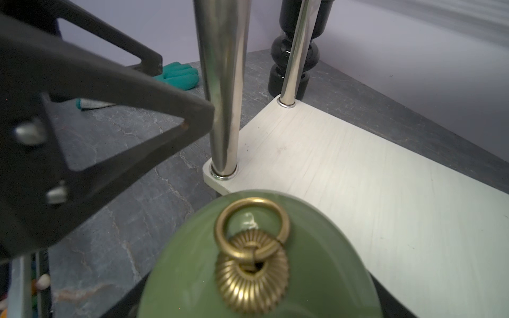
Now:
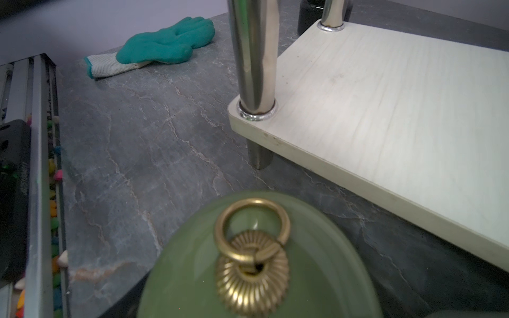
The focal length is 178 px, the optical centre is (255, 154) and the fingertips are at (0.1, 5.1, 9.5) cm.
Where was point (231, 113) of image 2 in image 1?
[205, 173]
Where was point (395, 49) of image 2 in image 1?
[324, 131]
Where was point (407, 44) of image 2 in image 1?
[333, 128]
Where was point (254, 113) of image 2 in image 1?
[220, 175]
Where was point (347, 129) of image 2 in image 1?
[281, 191]
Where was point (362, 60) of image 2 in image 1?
[301, 137]
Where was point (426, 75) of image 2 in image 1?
[338, 155]
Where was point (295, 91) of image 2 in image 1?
[252, 158]
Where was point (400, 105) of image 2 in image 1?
[317, 176]
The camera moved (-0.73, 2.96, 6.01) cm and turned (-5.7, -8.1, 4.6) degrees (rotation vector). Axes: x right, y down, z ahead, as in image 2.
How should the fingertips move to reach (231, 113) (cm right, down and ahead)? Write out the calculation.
In image 1: (205, 173)
Lens distortion: small, but non-square pixels can throw off triangulation
Estimated depth ≈ 12.8 cm
Right of the camera ≈ -1.7 cm
Down from the camera ≈ -2.8 cm
Offset = (right, down, depth) - fingertips = (-1.7, -2.8, 12.8) - (0.1, 5.1, 9.5) = (-1.8, -7.9, 3.3) cm
Between the fingers? no
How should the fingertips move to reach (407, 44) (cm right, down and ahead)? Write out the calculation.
In image 1: (333, 128)
Lens distortion: small, but non-square pixels can throw off triangulation
Estimated depth ≈ 17.6 cm
Right of the camera ≈ 15.0 cm
Down from the camera ≈ -10.2 cm
Offset = (right, down, depth) - fingertips = (15.0, -10.2, 17.6) - (0.1, 5.1, 9.5) = (14.9, -15.3, 8.1) cm
Between the fingers? no
